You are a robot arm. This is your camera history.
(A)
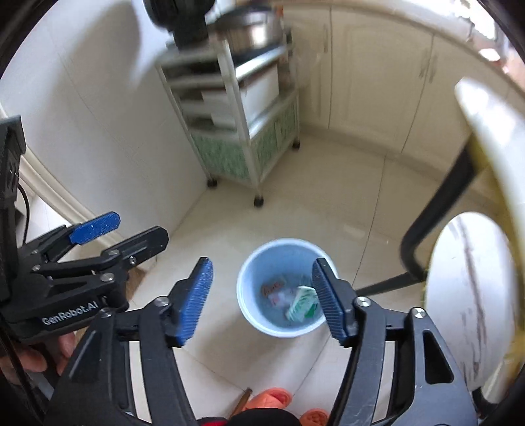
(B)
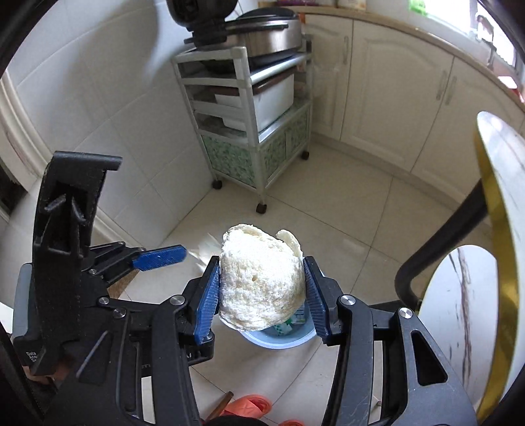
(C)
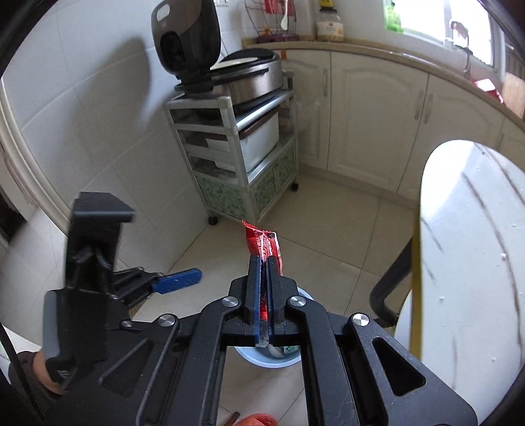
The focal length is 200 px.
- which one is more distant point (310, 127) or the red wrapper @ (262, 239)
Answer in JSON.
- {"answer": "point (310, 127)"}
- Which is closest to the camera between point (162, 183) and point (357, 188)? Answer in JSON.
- {"answer": "point (162, 183)"}
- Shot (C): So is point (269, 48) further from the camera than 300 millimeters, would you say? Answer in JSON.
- {"answer": true}
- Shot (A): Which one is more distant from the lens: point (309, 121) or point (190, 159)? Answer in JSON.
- {"answer": "point (309, 121)"}
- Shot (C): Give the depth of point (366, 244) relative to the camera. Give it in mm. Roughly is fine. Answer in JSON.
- {"answer_mm": 884}
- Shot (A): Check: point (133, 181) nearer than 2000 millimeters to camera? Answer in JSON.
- {"answer": true}
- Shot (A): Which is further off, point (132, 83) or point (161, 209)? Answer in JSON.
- {"answer": "point (161, 209)"}
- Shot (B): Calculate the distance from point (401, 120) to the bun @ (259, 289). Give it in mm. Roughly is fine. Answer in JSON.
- {"answer_mm": 986}
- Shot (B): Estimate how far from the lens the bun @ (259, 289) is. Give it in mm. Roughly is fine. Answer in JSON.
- {"answer_mm": 104}
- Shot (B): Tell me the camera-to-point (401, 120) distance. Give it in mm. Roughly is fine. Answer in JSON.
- {"answer_mm": 690}
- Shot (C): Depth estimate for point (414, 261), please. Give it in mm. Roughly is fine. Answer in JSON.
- {"answer_mm": 111}
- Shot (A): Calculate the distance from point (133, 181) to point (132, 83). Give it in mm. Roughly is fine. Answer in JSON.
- {"answer_mm": 367}
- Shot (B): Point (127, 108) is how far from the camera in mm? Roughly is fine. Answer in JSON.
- {"answer_mm": 497}
